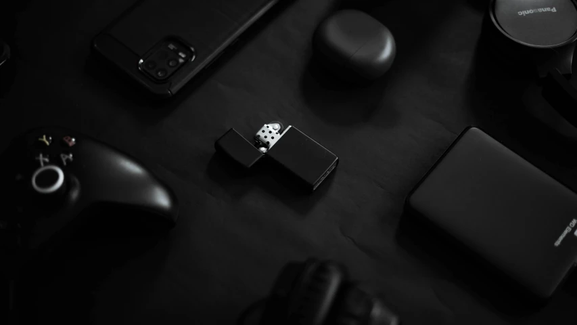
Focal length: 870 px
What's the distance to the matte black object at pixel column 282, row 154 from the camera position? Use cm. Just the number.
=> 52.2
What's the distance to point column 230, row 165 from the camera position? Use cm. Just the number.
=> 53.4
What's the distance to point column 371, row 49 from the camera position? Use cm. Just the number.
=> 54.2
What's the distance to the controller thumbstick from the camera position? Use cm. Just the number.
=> 47.3
